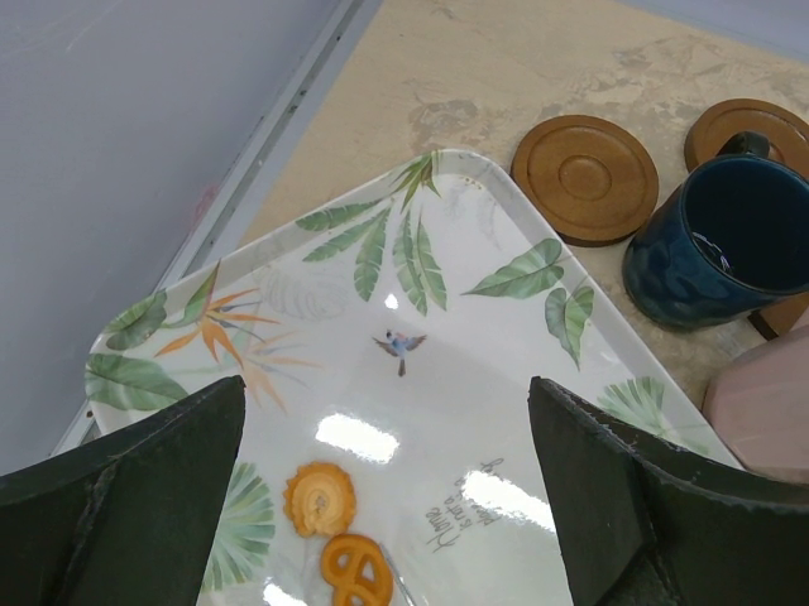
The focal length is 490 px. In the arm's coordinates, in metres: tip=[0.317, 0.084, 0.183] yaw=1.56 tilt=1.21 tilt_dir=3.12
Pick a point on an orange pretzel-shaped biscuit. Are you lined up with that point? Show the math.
Orange pretzel-shaped biscuit: pixel (349, 581)
Spot straight below the gripper: (387, 443)
Error right in the image ≈ -0.020 m
Error up in the image ≈ -0.074 m
Image right, in the arm's axes = (cos(yaw), sin(yaw)) = (cos(1.56), sin(1.56)) = (0.011, 1.000)
Image up, in the arm's axes = (-sin(yaw), cos(yaw)) = (-1.000, 0.011)
Move = error right · image right + error up · image up = -0.020 · (0.011, 1.000) + (-0.074) · (-1.000, 0.011) = (0.074, -0.021) m
New position = tip + move = (0.317, 0.084) + (0.074, -0.021) = (0.391, 0.063) m
Length of the move = √(0.074² + (-0.021)²) = 0.077 m
Lined up (within 0.02 m)? 0.077 ≥ 0.02, so no
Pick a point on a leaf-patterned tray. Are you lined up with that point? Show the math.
Leaf-patterned tray: pixel (386, 327)
Spot straight below the gripper: (387, 443)
Error right in the image ≈ -0.003 m
Error up in the image ≈ 0.073 m
Image right, in the arm's axes = (cos(yaw), sin(yaw)) = (cos(1.56), sin(1.56)) = (0.011, 1.000)
Image up, in the arm's axes = (-sin(yaw), cos(yaw)) = (-1.000, 0.011)
Move = error right · image right + error up · image up = -0.003 · (0.011, 1.000) + 0.073 · (-1.000, 0.011) = (-0.073, -0.002) m
New position = tip + move = (0.317, 0.084) + (-0.073, -0.002) = (0.244, 0.082) m
Length of the move = √((-0.073)² + (-0.002)²) = 0.073 m
Lined up (within 0.02 m)? 0.073 ≥ 0.02, so no
